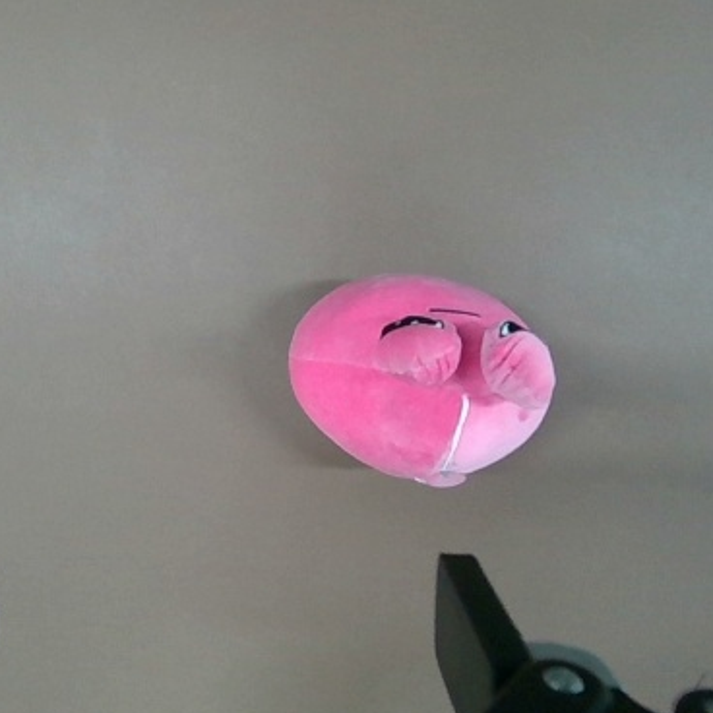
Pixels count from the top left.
For the pink toy, the width is 18cm.
